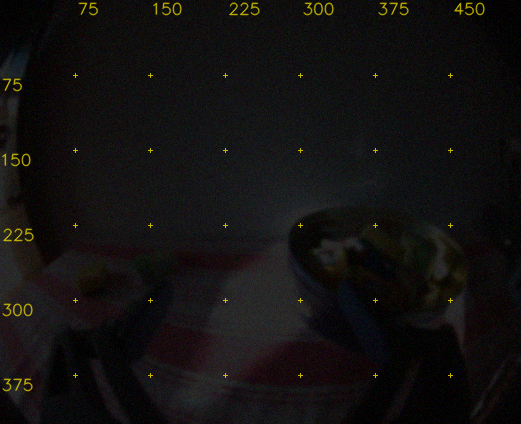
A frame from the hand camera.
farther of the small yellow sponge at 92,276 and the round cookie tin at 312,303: The small yellow sponge.
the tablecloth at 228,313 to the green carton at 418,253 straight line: 27 centimetres.
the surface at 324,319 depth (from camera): 16 centimetres.
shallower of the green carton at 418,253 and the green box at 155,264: The green carton.
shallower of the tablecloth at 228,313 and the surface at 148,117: The tablecloth at 228,313.
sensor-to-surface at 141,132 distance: 36 centimetres.
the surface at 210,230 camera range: 42 centimetres.
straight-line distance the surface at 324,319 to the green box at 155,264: 25 centimetres.
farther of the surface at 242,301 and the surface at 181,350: The surface at 242,301.
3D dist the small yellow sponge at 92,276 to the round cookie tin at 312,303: 33 centimetres.
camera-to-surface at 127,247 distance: 40 centimetres.
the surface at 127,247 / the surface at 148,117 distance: 30 centimetres.
